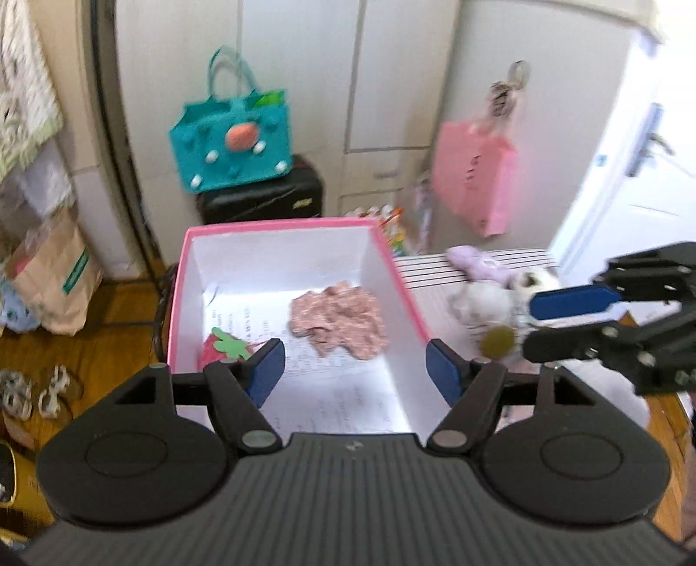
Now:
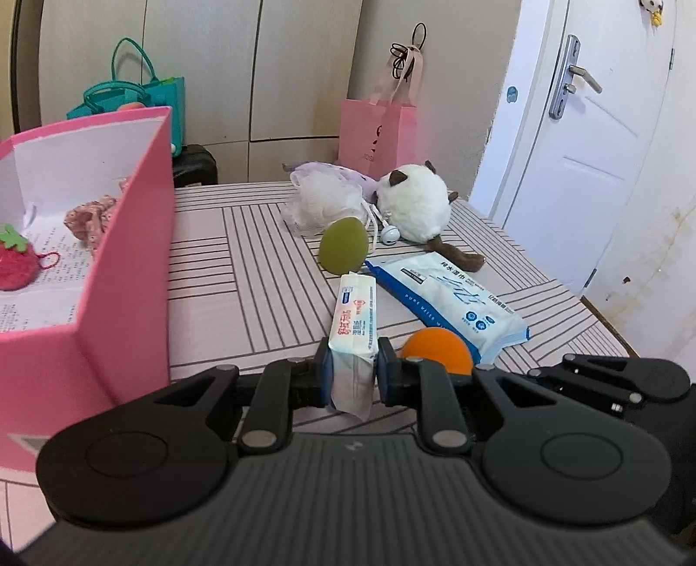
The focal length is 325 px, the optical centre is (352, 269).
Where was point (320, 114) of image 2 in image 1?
[413, 127]
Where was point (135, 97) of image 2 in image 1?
[245, 118]
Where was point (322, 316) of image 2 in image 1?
hidden
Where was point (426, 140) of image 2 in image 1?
[519, 179]
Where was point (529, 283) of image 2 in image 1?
hidden
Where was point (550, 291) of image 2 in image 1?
hidden
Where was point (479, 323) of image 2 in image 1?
hidden
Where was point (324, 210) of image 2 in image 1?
[489, 315]
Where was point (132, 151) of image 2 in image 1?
[333, 251]
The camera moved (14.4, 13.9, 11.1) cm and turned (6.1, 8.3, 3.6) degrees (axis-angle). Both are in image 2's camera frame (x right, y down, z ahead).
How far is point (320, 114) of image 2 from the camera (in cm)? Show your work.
In image 1: (413, 127)
Lens distortion: too large to triangulate
Estimated depth ≈ 105.2 cm
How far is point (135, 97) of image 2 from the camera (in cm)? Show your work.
In image 1: (245, 118)
Lens distortion: too large to triangulate
Estimated depth ≈ 55.4 cm
